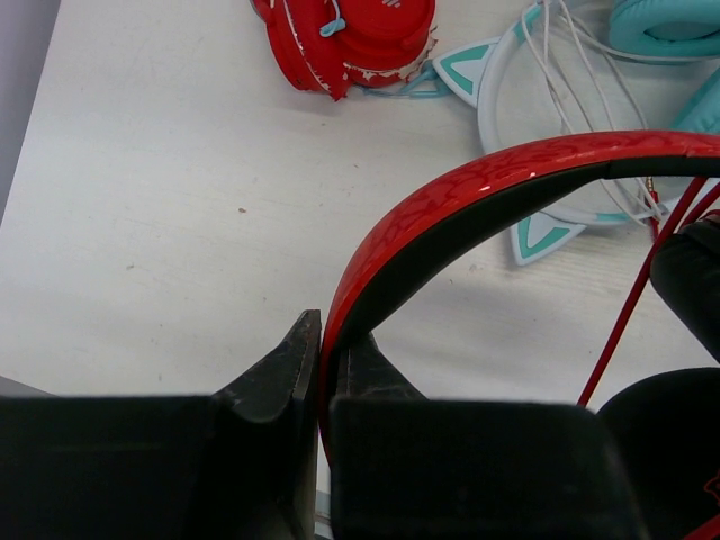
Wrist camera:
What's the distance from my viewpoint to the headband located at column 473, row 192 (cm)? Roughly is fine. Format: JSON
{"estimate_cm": 9}
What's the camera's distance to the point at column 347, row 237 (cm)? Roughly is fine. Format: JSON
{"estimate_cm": 37}
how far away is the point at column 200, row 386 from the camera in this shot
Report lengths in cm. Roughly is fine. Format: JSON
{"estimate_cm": 38}
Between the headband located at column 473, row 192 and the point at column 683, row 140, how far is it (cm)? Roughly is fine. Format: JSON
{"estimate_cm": 4}
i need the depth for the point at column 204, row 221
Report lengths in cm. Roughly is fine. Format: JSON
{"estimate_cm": 39}
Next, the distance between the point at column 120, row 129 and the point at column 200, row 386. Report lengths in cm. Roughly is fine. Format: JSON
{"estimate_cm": 25}
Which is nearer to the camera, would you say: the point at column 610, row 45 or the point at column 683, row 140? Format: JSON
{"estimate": "point at column 683, row 140"}
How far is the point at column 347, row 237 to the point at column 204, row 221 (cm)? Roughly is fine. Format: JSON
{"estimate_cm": 13}
